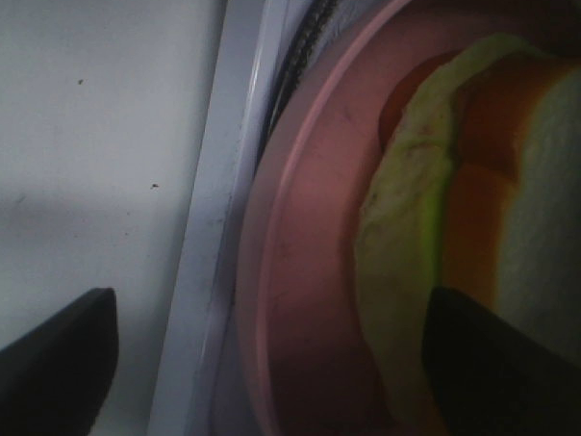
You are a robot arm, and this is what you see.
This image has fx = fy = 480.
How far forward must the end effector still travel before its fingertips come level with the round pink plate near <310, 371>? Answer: ~4.0 centimeters
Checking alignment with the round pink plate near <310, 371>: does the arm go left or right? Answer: right
